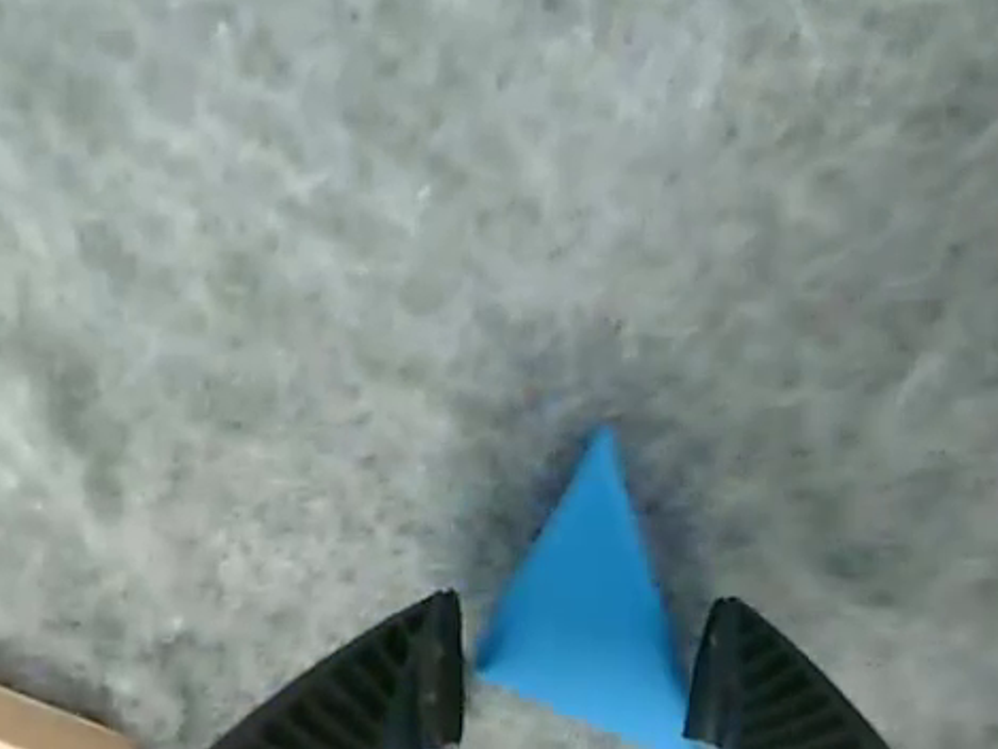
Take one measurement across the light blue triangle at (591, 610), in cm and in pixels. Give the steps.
Physical span ≈ 2.3 cm
Opposite edges: (484, 637), (659, 593)
Span in the image = sqrt((659 - 484)^2 + (637 - 593)^2) = 180 px
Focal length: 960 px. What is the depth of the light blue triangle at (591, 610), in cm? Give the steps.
Distance = focal length * physical span / span in the image = 960 * 2.3 / 180 = 12.3 cm
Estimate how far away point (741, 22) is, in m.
0.104
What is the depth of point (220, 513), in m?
0.122
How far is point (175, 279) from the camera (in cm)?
11.2
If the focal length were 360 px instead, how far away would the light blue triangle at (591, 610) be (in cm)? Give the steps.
Distance = focal length * physical span / span in the image = 360 * 2.3 / 180 = 4.6 cm
